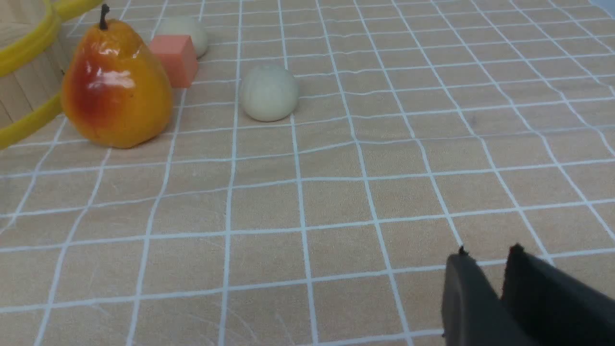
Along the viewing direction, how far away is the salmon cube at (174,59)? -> 39.2 centimetres
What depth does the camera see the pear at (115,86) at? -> 31.0 centimetres
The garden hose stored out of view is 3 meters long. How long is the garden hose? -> The garden hose is 3 meters long.
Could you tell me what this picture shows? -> It shows a reddish-yellow pear, a salmon-pink block, two pale rounded objects and part of something with a yellow rim on a tiled surface, with dark gripper tips at the lower right.
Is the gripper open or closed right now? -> Hard to tell from this view
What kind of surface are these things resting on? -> They are resting on a tan tiled surface with pale grout lines.
